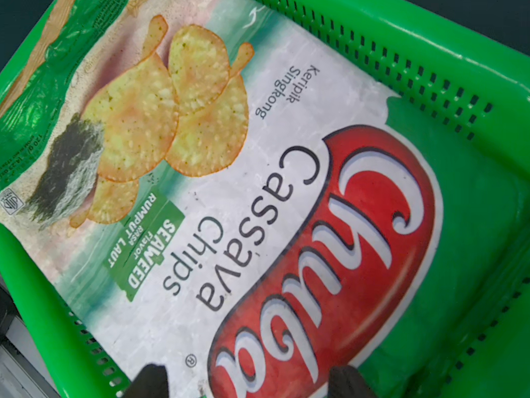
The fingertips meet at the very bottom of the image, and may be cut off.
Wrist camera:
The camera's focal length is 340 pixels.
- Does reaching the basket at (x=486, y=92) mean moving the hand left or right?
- right
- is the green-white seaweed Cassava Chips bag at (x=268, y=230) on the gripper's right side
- yes
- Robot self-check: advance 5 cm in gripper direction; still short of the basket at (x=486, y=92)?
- yes
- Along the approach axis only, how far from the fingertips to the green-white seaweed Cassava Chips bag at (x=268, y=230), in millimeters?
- 75 mm
